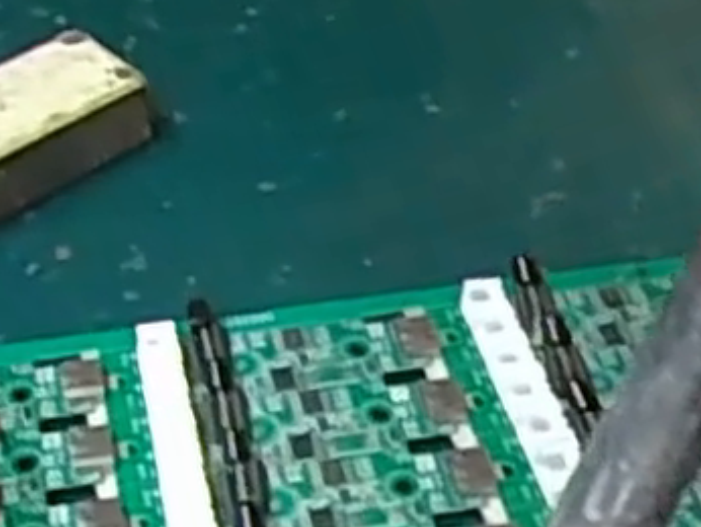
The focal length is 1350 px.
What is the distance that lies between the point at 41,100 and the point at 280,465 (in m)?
0.10

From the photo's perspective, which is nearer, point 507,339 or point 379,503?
point 379,503

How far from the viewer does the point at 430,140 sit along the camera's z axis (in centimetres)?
31.4

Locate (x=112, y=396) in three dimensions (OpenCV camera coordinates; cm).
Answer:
(-4.3, 2.4, 24.7)

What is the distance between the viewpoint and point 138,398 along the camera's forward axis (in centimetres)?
24.8

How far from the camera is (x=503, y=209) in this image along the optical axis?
29.7cm

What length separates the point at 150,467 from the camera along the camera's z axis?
0.24m

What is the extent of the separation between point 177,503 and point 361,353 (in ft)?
0.16

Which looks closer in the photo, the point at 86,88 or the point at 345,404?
the point at 345,404

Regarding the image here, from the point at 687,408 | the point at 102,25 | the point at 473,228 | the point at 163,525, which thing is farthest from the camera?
the point at 102,25

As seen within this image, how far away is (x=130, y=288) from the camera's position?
27.3 cm

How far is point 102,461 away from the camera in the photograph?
23.6cm

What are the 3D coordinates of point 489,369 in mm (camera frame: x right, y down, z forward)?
(25, 19, 256)

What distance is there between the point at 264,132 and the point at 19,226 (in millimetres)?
62

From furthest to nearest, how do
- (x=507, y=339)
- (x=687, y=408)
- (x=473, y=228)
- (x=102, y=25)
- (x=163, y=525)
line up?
1. (x=102, y=25)
2. (x=473, y=228)
3. (x=507, y=339)
4. (x=163, y=525)
5. (x=687, y=408)

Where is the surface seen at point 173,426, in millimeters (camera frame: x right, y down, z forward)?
(-31, 29, 240)

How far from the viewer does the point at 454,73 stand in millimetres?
329

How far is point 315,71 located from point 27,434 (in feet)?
0.42

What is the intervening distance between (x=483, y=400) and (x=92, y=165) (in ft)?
0.33

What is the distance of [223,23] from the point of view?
0.35m

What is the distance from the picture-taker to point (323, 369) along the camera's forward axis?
0.838 feet
